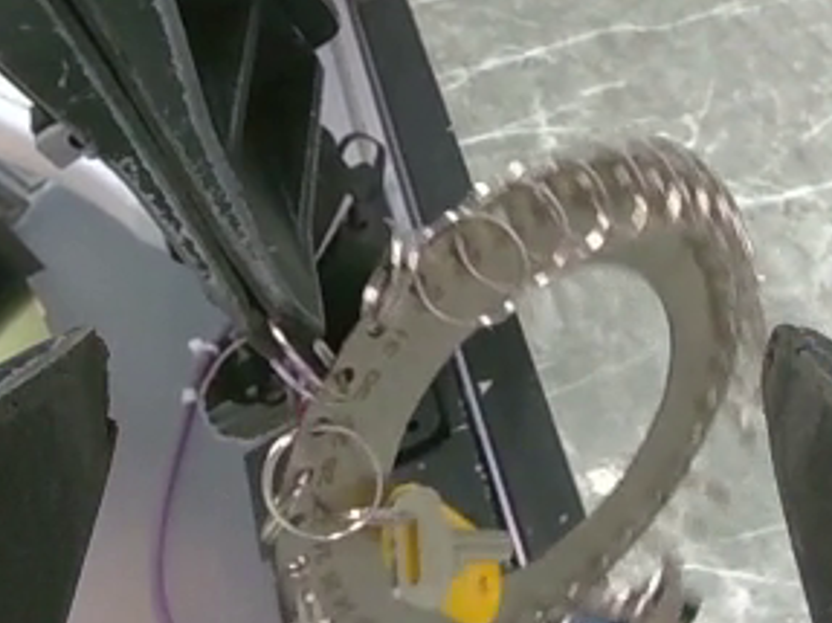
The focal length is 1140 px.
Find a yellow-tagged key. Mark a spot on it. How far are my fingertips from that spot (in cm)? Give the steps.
Where the fingertips would meet: pixel (432, 352), depth ≈ 14.9 cm
Yellow-tagged key: pixel (442, 563), depth ≈ 25.3 cm
Forward = object depth - fingertip depth = 25.3 - 14.9 = 10.4 cm
Right of the fingertips ≈ -0.2 cm
Down from the fingertips ≈ 6.0 cm
Distance = sqrt(forward^2 + right^2 + down^2) = sqrt(10.4^2 + (-0.2)^2 + 6.0^2) = 12.0 cm
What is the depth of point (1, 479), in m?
0.115
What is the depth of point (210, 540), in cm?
59.2
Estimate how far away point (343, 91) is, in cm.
75.8
